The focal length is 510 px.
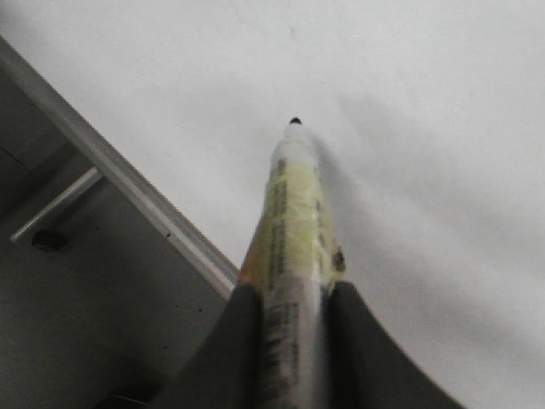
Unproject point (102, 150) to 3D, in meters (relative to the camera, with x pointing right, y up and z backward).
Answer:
(-0.102, 0.033, -0.310)

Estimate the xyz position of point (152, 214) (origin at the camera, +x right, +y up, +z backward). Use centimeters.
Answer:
(-6.8, -0.6, -29.3)

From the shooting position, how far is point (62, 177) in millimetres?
1259

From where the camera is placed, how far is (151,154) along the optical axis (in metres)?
0.289

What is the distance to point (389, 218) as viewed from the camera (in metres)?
0.200

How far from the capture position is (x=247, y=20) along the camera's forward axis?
219 millimetres

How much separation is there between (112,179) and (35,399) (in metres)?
1.004

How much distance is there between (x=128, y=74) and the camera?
284 mm

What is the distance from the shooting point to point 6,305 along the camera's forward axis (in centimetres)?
121.2

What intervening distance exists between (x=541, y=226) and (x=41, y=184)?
1254 mm

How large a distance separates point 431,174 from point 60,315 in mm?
1166

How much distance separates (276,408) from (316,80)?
0.483 ft

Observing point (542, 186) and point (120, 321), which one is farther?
point (120, 321)

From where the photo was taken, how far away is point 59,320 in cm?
118.5

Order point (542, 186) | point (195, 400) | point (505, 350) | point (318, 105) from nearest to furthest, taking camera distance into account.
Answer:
point (195, 400), point (542, 186), point (505, 350), point (318, 105)

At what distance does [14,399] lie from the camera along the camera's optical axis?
1131 millimetres

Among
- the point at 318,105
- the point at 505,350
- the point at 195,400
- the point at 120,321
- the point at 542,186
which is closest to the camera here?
the point at 195,400

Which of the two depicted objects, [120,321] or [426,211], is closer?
[426,211]

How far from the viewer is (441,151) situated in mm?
178

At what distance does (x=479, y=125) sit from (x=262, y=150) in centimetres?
10.0

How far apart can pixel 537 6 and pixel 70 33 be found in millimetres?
264

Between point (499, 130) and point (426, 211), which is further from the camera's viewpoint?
point (426, 211)

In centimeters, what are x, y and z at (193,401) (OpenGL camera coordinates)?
(-1.1, -2.7, -7.3)
